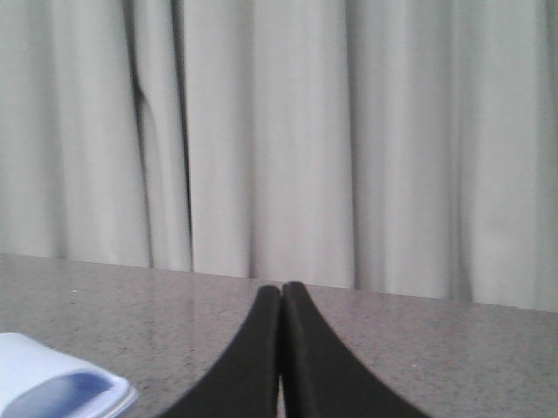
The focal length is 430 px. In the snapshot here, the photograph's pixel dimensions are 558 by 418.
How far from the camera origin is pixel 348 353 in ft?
0.260

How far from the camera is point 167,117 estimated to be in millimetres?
673

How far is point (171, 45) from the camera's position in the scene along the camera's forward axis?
669 millimetres

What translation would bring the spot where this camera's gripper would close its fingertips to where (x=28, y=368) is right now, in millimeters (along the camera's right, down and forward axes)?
(-159, 73, 151)

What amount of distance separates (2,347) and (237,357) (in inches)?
10.99

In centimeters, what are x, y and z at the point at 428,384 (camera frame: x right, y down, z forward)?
(14.0, 17.6, 41.1)

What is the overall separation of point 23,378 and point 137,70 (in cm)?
55.1

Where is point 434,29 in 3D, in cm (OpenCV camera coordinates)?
(21.2, -23.8, 59.8)

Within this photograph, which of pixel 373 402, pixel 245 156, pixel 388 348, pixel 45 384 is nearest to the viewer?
pixel 373 402

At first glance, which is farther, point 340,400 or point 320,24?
point 320,24

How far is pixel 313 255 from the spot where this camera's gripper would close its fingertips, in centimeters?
54.8

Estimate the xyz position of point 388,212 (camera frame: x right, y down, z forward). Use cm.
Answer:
(15.8, 1.9, 63.5)

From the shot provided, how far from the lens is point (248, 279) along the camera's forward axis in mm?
679

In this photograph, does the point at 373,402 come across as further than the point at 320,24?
No

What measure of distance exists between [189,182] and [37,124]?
0.938 ft

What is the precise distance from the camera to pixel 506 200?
60.2cm

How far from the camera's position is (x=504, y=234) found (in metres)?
0.607

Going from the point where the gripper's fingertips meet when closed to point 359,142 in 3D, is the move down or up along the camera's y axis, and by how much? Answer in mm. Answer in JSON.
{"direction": "up", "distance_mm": 119}

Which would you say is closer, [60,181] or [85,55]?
[85,55]

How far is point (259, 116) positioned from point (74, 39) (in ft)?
1.069

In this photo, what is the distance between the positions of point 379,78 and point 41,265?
0.623 meters

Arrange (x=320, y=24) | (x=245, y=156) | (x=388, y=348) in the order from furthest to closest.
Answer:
(x=245, y=156), (x=320, y=24), (x=388, y=348)

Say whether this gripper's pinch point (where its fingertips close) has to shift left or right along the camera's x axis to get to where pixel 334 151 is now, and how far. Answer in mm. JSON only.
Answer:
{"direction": "right", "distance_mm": 76}

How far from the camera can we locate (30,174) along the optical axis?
0.740 metres

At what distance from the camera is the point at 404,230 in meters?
0.628

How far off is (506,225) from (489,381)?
26.0 centimetres

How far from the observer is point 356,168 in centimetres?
64.7
